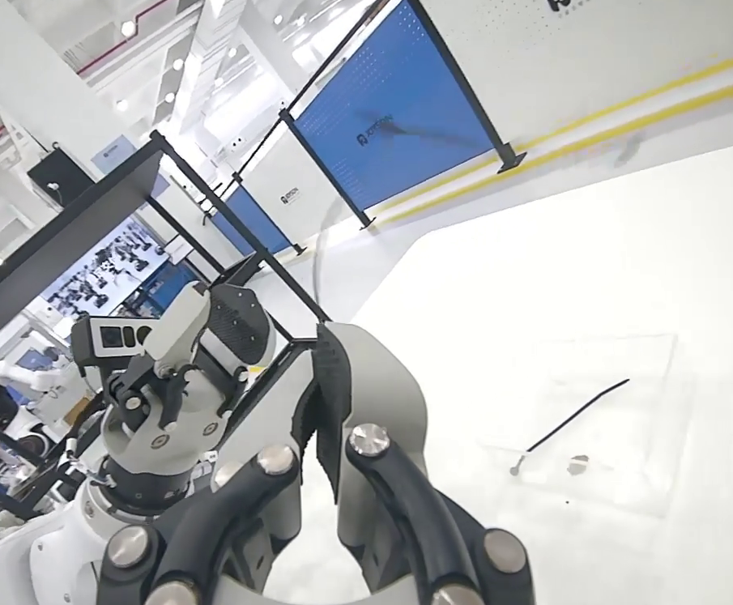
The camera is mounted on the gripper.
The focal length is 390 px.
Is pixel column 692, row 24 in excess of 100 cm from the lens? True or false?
True.
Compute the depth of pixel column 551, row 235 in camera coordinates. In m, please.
0.462 m.
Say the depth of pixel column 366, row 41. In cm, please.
233.7 cm.
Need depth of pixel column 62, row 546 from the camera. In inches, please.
9.1 in.
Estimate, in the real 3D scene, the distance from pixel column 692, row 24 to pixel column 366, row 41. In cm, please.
155.1 cm.
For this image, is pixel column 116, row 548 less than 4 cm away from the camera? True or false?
False.
